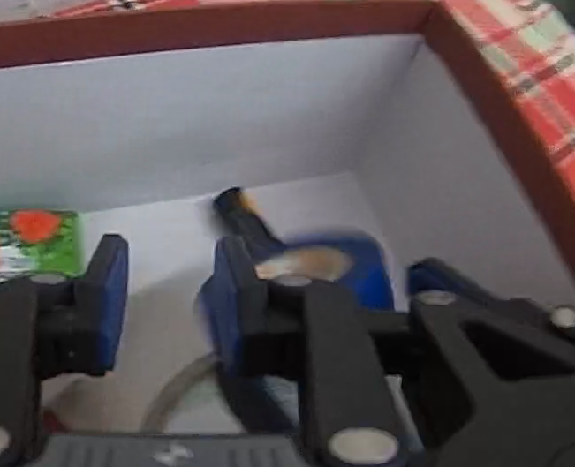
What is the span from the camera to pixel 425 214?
0.261 metres

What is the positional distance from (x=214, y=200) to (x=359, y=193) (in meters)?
0.069

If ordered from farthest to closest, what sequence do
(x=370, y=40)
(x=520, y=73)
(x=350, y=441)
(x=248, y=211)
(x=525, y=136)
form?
(x=520, y=73) > (x=248, y=211) > (x=370, y=40) > (x=525, y=136) > (x=350, y=441)

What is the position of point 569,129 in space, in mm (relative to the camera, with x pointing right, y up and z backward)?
(175, 56, -377)

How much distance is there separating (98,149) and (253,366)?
5.72 inches

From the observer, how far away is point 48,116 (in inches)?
7.92

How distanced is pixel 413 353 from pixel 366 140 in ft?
0.656

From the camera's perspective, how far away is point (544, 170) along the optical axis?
19.9cm

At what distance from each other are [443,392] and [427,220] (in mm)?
183

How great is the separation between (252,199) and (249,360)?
0.185m

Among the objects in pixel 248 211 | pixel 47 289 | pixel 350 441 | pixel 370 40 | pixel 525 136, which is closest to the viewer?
pixel 350 441

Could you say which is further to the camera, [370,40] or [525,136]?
[370,40]

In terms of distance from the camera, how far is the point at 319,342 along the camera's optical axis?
0.288 ft

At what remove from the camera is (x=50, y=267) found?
221 millimetres

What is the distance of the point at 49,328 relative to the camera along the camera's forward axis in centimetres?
9.4

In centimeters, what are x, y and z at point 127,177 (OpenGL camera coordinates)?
(-6.1, 2.1, -24.7)

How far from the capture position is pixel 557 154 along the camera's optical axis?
14.29 inches

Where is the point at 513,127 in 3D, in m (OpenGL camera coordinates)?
(0.075, 0.032, -0.208)

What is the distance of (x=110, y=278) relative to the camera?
11.2 centimetres

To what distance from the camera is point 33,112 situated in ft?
0.647

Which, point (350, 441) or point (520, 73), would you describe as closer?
point (350, 441)

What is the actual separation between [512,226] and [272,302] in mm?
132

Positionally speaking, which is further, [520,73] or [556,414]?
[520,73]
